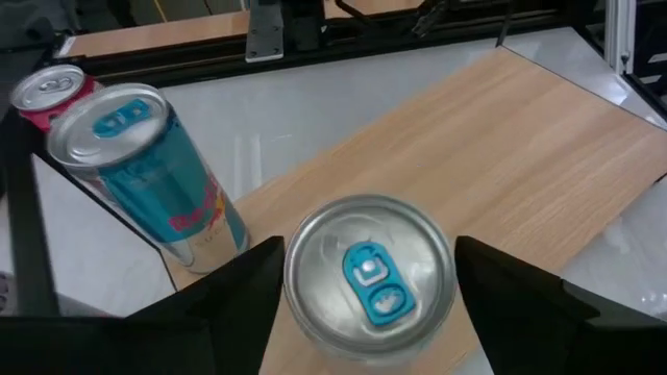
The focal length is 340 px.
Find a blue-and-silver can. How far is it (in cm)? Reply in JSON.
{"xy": [147, 168], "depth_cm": 14.7}
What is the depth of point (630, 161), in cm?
27.1
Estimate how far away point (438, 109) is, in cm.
32.8
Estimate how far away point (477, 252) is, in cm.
9.1
